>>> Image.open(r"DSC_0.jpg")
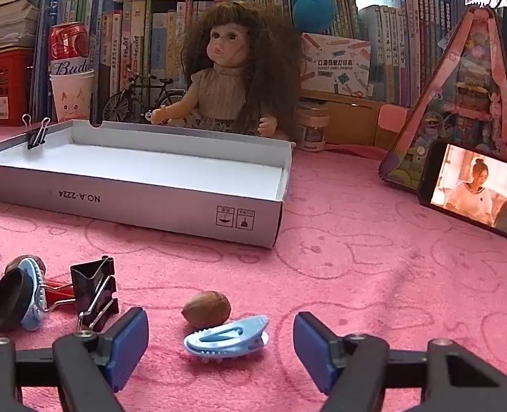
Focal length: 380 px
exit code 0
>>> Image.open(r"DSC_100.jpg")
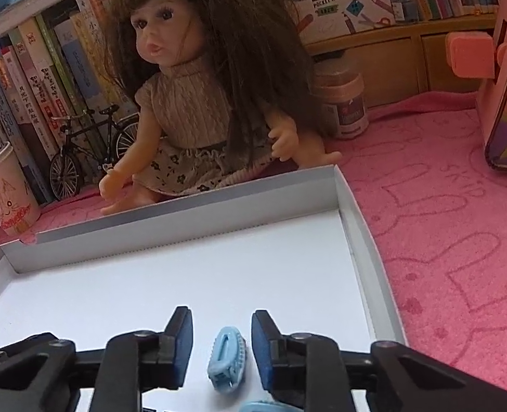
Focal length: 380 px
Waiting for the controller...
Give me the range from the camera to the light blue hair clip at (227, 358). 17.1cm
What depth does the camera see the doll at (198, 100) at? 33.5cm
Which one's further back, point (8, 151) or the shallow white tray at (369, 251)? Point (8, 151)
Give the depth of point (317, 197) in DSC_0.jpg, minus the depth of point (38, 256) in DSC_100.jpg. 9.3cm
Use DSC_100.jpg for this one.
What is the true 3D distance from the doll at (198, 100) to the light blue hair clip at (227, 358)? 23.6cm
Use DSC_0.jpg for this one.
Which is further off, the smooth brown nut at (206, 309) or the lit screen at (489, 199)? The lit screen
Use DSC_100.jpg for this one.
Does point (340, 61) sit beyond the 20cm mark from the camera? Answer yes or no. Yes
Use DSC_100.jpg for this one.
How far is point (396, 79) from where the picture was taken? 39.5cm
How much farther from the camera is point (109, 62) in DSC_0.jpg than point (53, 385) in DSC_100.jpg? 58.0cm
